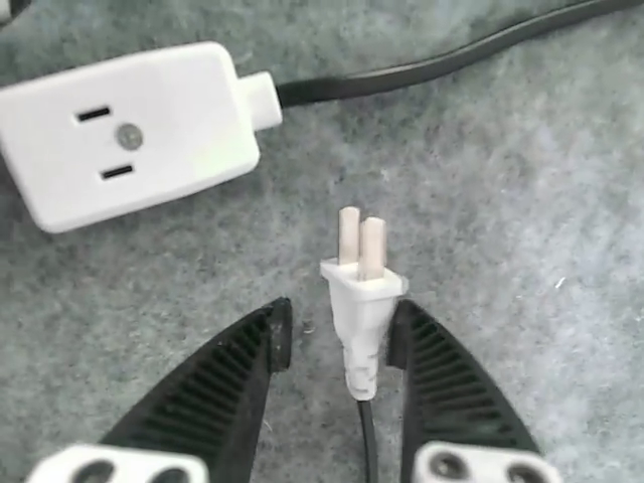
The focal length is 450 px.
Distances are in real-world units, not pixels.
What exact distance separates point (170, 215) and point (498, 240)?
93mm

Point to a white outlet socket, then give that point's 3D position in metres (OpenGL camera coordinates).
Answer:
(131,132), at (-0.041, 0.022, -0.093)

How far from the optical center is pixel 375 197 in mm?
125

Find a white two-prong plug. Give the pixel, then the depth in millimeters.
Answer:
(362,292), 115 millimeters

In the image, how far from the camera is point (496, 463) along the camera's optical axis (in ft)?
0.24

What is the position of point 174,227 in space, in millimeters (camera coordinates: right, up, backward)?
(-41, 4, -117)

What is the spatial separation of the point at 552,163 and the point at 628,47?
40 millimetres

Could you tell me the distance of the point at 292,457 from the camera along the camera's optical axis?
0.447 feet

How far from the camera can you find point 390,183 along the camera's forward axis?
0.12m

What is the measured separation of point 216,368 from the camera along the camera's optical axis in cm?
10.0

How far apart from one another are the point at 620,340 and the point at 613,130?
0.07m

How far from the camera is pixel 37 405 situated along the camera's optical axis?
119 millimetres

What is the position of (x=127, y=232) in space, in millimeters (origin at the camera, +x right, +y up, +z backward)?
(-52, 2, -115)

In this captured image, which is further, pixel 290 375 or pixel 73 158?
pixel 290 375

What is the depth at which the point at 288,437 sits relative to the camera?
135mm

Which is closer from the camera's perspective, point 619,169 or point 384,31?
point 384,31

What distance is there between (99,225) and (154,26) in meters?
0.05

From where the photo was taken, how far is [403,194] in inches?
4.97

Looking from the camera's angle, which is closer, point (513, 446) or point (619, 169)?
point (513, 446)

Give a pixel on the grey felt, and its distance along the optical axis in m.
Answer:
[522,201], 0.133 m
